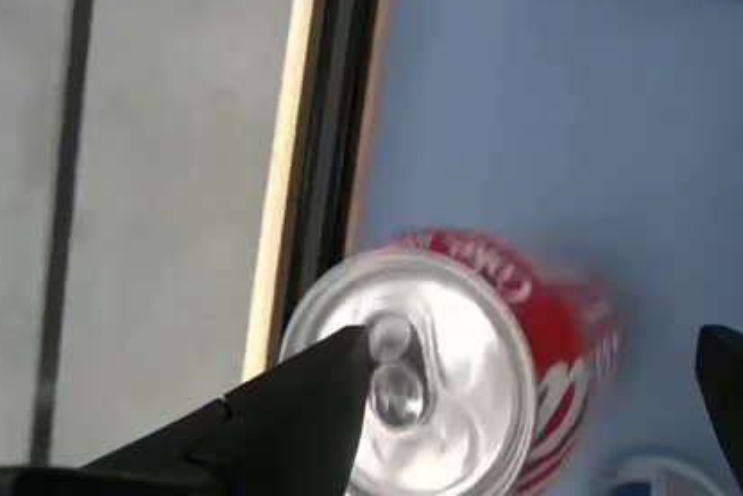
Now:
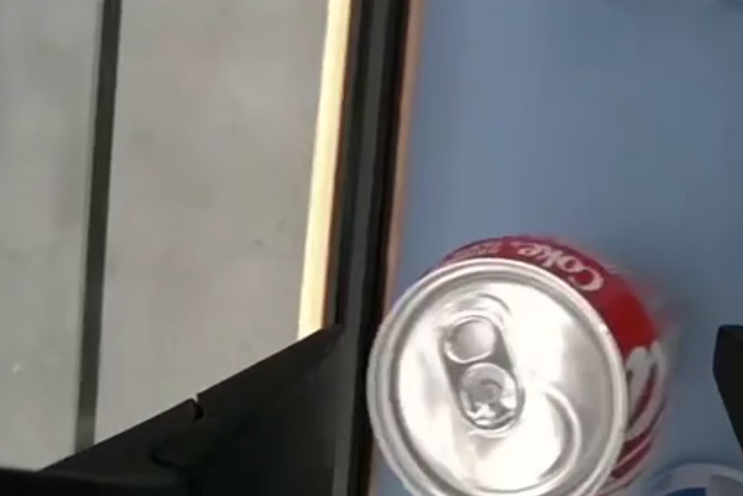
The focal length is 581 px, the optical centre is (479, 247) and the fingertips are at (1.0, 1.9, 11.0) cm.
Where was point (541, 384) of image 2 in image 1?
[451, 390]
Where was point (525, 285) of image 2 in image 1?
[451, 286]
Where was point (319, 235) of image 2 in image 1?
[275, 210]
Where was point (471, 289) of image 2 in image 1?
[393, 283]
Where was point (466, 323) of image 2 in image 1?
[383, 319]
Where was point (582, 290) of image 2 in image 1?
[508, 300]
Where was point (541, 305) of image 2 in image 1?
[464, 308]
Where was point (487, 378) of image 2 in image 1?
[398, 376]
